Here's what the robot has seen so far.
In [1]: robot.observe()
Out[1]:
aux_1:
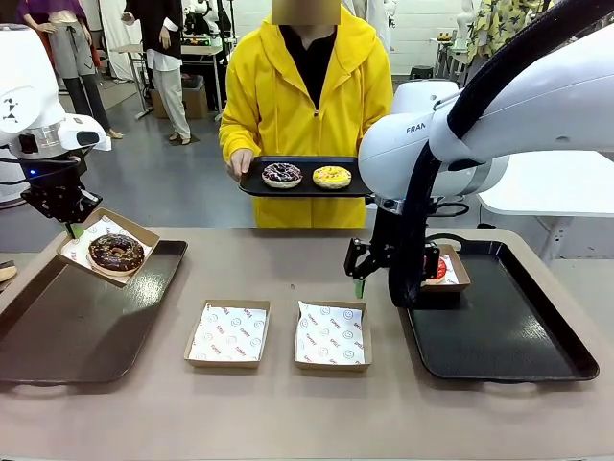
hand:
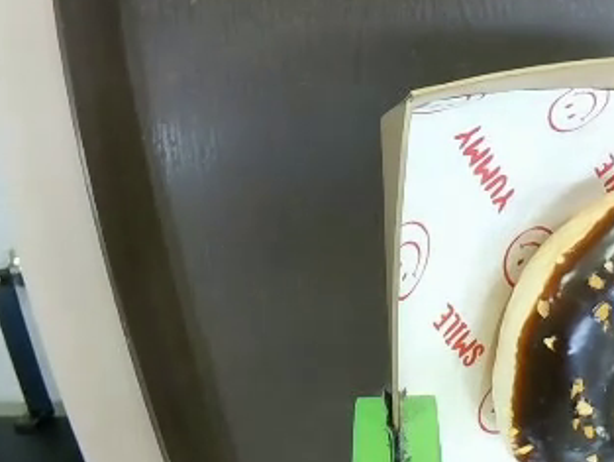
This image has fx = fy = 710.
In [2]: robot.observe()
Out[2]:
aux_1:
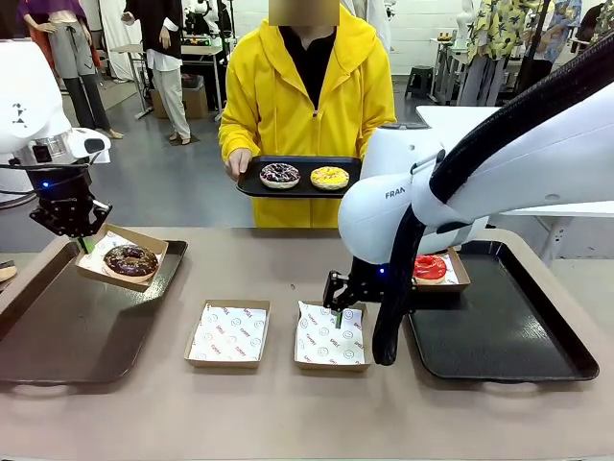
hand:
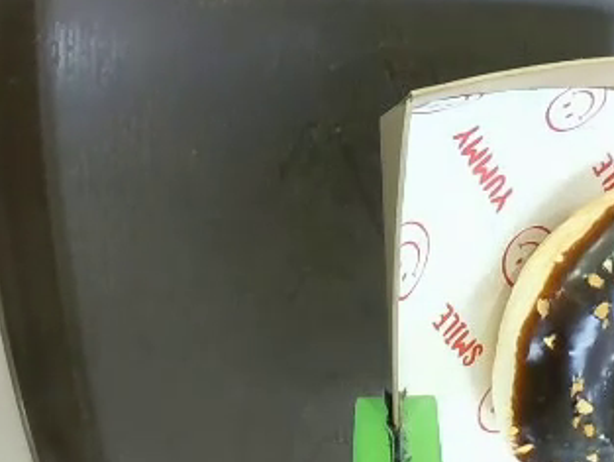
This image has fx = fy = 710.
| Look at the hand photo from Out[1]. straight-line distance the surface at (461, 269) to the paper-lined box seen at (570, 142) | 37 millimeters |
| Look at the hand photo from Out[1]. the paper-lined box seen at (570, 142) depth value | 147 millimeters |
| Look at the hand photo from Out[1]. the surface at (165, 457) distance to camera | 326 millimeters |
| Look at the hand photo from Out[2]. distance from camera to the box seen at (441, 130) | 139 millimeters |
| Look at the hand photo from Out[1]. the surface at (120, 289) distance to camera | 307 millimeters |
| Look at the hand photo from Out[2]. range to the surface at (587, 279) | 143 millimeters |
